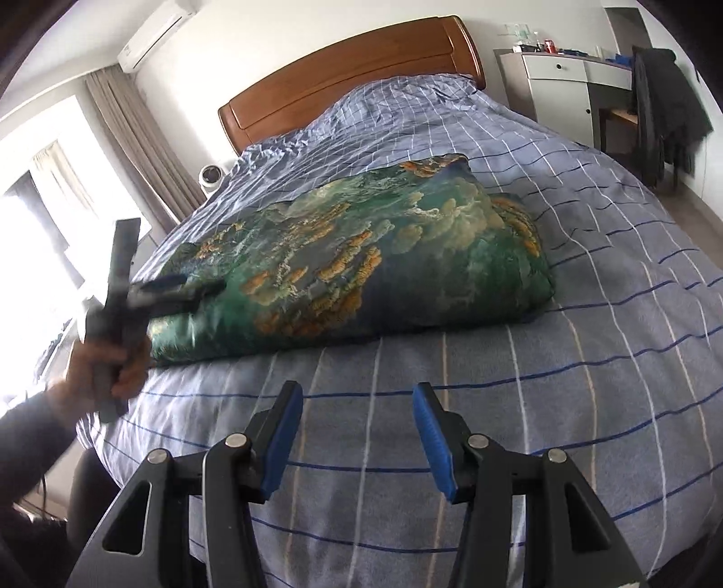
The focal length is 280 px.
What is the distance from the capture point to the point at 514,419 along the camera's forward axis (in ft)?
0.44

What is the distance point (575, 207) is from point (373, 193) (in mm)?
230

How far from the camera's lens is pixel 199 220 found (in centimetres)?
84.0

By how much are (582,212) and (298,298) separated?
29.1 centimetres

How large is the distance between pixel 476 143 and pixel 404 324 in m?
0.47

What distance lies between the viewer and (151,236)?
6.419 feet

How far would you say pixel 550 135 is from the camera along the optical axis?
351 mm

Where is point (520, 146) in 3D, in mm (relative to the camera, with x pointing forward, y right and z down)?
(352, 283, -280)

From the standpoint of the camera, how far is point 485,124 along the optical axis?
548 mm

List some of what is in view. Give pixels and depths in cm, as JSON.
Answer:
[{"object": "garment", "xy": [362, 263], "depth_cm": 20.7}, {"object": "bed", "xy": [588, 317], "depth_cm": 14.5}]

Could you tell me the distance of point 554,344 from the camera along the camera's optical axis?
0.15 meters

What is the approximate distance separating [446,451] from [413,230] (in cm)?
16.3

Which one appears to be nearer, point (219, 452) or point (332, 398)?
point (219, 452)

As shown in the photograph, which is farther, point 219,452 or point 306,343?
point 306,343

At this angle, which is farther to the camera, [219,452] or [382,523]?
[382,523]

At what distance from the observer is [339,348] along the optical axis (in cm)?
22.5

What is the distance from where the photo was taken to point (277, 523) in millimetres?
142

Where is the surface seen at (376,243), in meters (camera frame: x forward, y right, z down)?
(0.210, 0.017, -0.052)
